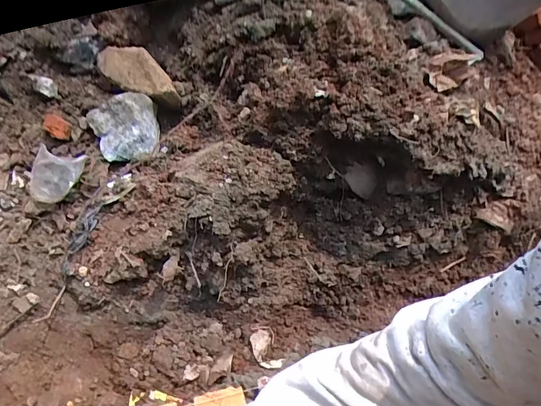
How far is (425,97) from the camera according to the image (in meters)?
0.662

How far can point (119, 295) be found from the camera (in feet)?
2.281

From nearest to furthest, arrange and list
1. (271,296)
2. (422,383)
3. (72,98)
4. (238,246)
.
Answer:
(422,383)
(238,246)
(271,296)
(72,98)

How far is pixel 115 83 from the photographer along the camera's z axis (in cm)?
82.2

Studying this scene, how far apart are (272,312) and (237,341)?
3.18 inches

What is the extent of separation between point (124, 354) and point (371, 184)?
51.1cm

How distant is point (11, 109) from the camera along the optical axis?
0.814 m

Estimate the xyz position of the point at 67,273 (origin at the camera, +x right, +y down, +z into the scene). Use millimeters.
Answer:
(-336, 117, 687)

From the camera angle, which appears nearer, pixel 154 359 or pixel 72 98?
pixel 154 359

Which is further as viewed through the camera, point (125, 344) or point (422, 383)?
point (125, 344)

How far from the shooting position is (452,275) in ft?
2.708

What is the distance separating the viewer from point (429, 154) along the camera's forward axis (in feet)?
2.089

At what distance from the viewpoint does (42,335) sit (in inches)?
27.97

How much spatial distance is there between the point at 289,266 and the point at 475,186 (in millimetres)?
388

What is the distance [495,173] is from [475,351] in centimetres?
59.2

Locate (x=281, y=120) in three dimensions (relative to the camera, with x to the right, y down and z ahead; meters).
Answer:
(0.017, -0.129, 0.651)

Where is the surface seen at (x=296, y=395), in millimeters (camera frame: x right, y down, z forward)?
(23, 165, 357)

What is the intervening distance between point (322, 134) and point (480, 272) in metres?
0.493

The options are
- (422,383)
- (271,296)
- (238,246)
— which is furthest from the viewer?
(271,296)

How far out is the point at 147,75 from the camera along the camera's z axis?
2.599 feet

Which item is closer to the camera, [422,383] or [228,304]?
[422,383]

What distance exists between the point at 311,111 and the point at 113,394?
0.552 m

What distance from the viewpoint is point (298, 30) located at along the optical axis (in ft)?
2.337
